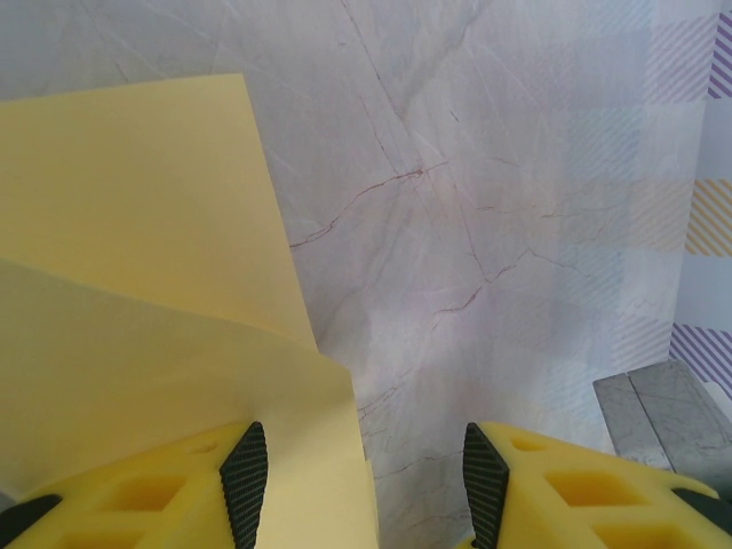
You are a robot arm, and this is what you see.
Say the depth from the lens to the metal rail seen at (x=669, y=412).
about 0.107 m
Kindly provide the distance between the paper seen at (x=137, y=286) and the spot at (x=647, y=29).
about 0.322 m
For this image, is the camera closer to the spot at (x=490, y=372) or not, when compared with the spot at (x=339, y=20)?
no
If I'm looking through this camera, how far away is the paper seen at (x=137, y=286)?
about 0.075 m
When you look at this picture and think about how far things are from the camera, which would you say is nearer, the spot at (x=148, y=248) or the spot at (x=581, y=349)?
the spot at (x=148, y=248)
